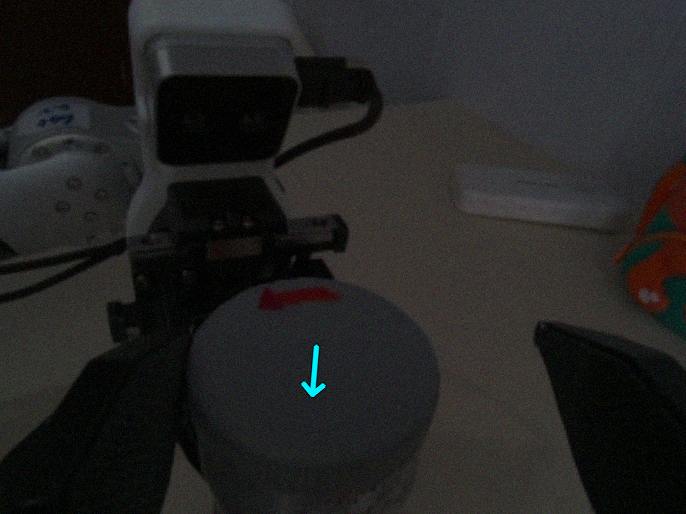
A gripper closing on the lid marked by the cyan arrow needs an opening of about 5 cm.
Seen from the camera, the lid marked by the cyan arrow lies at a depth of 9 cm.
